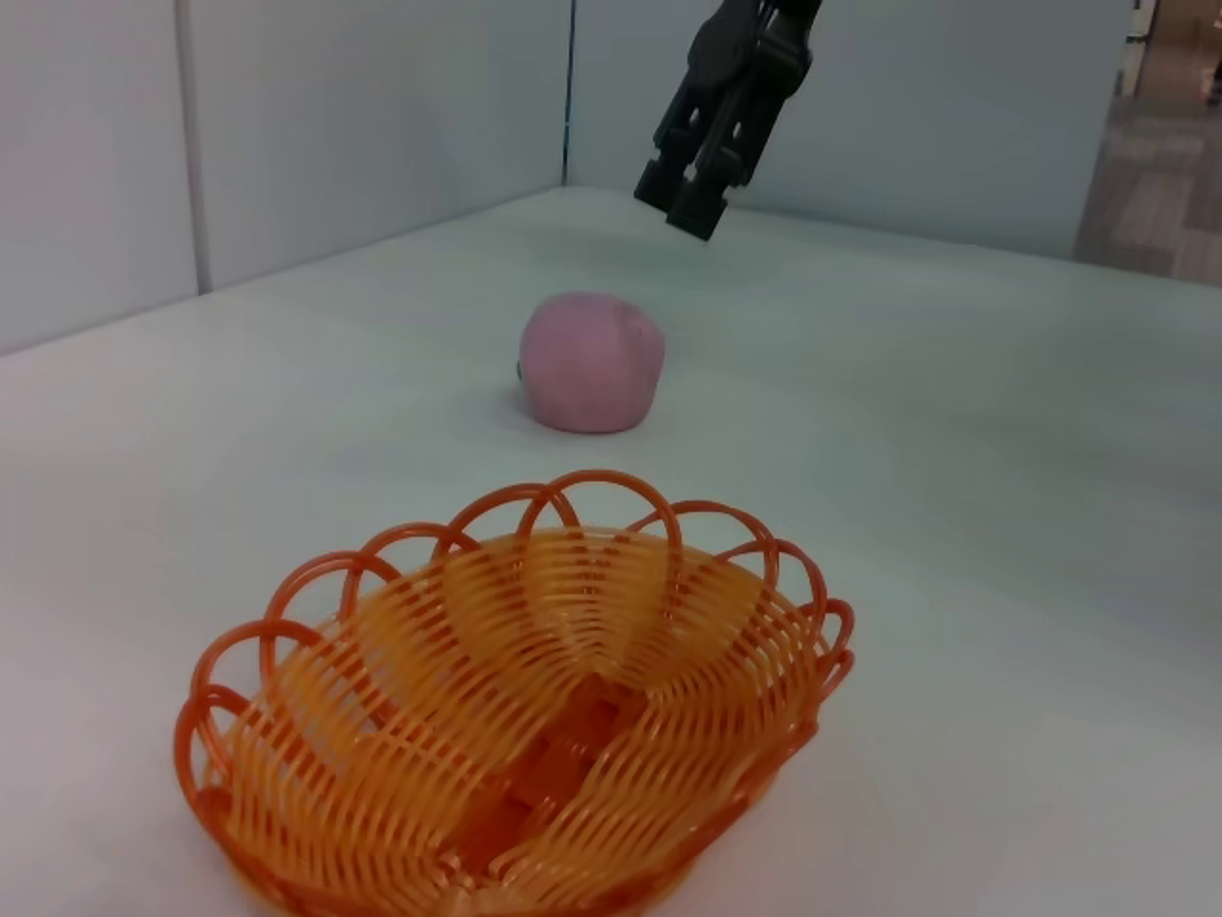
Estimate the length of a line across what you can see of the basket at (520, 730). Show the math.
True size ~ 12.5 cm
Opposite edges: (191, 694), (827, 694)
Size in the image = 827 - 191 = 636 px
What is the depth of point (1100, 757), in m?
0.288
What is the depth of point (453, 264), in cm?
65.0
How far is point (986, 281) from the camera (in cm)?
68.4
